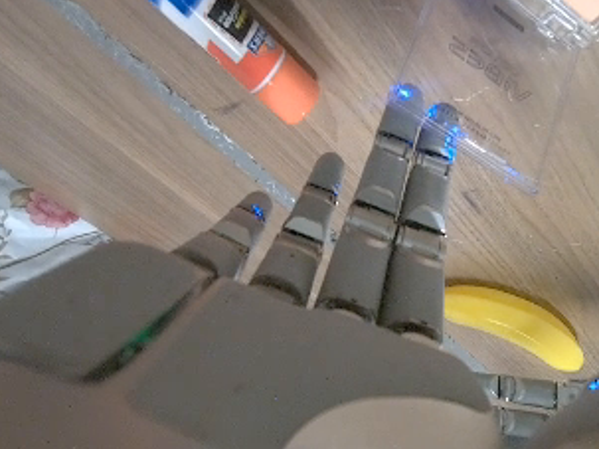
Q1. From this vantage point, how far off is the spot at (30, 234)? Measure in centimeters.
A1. Roughly 49.3 cm from the viewpoint.

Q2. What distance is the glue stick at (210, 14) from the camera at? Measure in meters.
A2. It's about 0.211 m away.

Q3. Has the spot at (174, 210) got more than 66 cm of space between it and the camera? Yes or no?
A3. no

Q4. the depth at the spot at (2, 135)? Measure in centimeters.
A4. I'd say 42.1 cm.

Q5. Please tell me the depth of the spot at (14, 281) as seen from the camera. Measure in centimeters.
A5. 47.9 cm from the camera.

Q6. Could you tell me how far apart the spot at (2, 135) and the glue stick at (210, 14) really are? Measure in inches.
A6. The distance is about 11.5 in.

